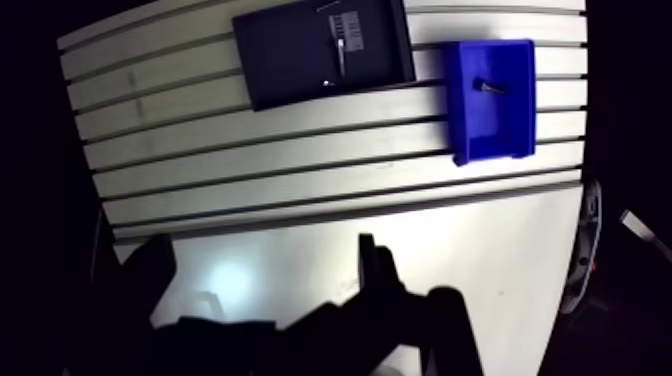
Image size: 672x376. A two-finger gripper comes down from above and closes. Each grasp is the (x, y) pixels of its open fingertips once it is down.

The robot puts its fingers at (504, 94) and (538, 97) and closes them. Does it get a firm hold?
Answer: Yes

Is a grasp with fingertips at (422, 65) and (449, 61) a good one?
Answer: No

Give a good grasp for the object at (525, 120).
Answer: [[443, 100], [469, 95]]

